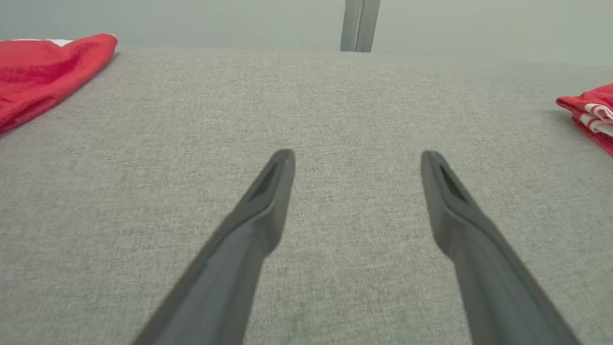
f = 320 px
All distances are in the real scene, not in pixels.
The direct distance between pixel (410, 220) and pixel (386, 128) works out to 9 centimetres.
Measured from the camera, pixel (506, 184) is 22 centimetres away.
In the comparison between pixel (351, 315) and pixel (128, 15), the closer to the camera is pixel (351, 315).
